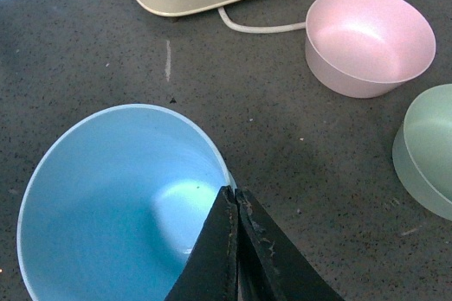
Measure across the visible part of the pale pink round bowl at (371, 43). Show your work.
Actual span ≈ 11.8 cm
Opposite edges: (306, 42), (435, 42)
Span in the image = 435 - 306 = 129 px
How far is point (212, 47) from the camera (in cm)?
37.5
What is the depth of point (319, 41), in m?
0.365
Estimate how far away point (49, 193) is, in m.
0.129
